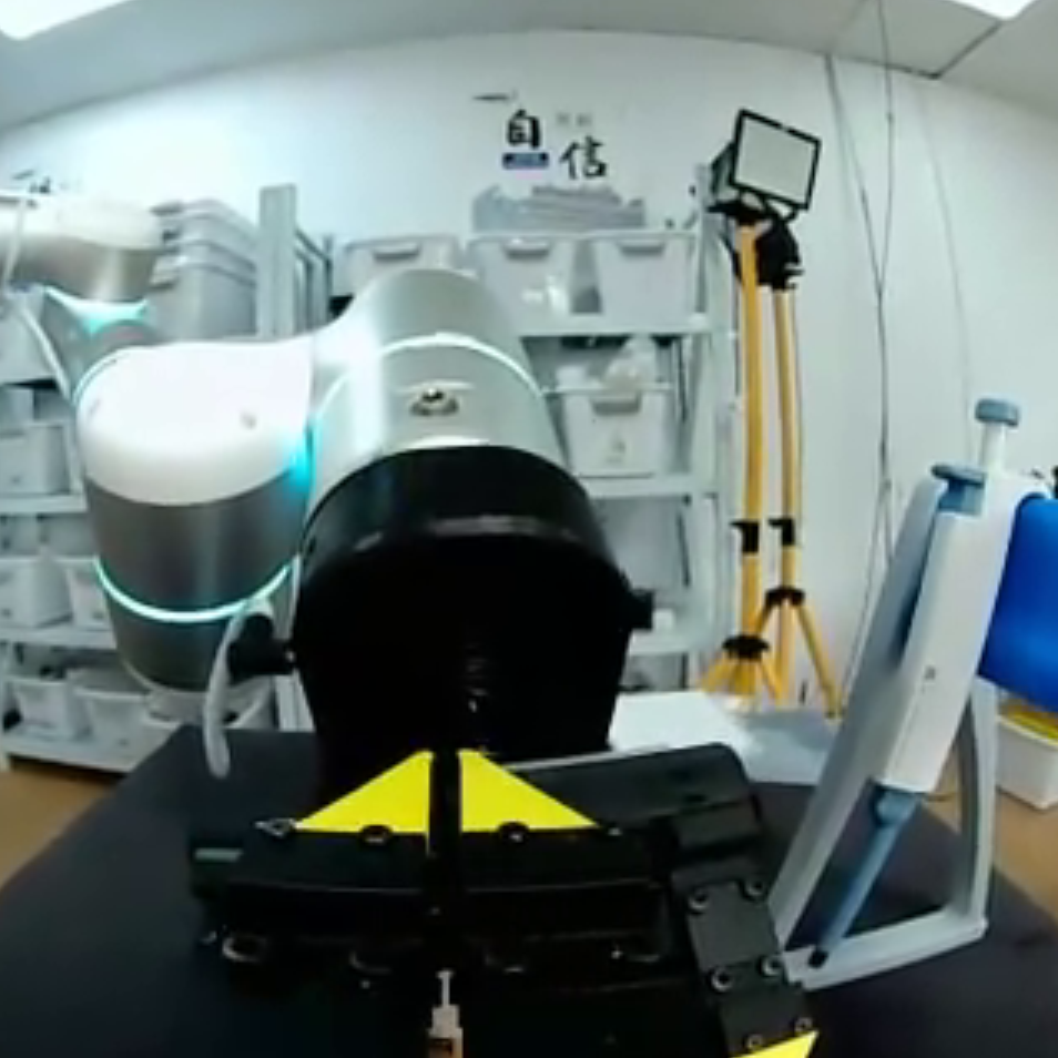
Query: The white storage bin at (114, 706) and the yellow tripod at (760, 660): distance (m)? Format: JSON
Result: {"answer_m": 1.847}
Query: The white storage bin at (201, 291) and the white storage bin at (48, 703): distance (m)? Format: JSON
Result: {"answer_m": 1.443}
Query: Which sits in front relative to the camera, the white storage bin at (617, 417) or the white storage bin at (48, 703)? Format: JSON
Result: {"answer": "white storage bin at (617, 417)"}
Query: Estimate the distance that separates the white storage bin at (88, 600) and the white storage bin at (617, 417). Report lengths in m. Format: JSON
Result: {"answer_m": 1.625}
